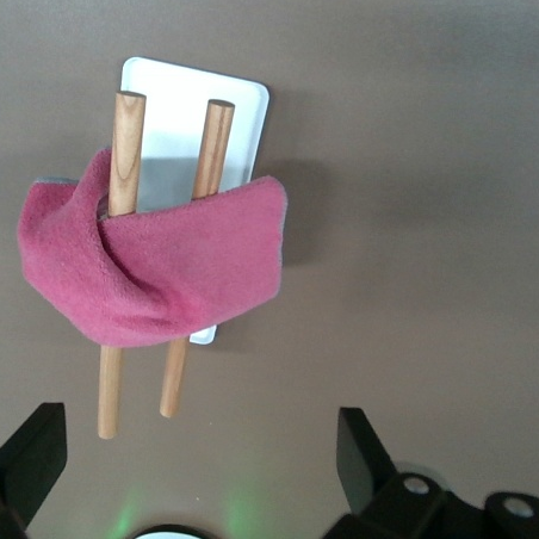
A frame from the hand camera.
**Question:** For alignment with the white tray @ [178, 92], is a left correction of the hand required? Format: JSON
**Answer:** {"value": true}

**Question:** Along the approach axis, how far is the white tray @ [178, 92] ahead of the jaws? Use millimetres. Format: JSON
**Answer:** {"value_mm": 185}

